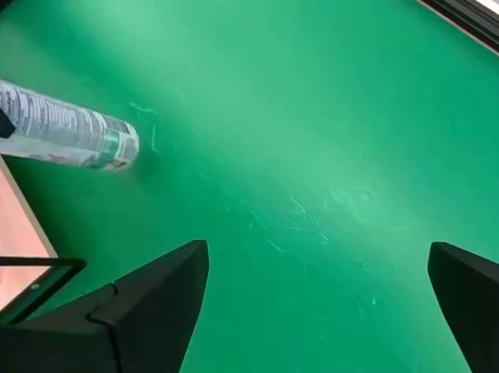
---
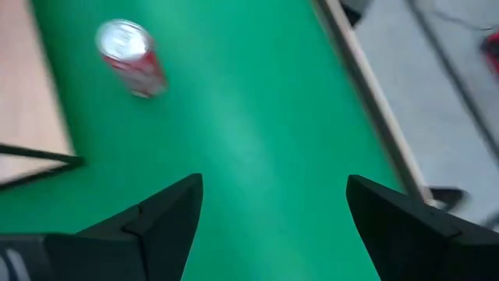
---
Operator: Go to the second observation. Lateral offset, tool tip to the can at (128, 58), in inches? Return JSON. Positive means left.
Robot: {"left_in": 6.5}
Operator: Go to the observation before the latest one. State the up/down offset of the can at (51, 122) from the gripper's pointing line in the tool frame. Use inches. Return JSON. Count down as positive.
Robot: {"down_in": -0.4}
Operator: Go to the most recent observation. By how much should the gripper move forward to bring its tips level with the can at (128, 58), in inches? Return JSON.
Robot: {"result_in": 9.1}
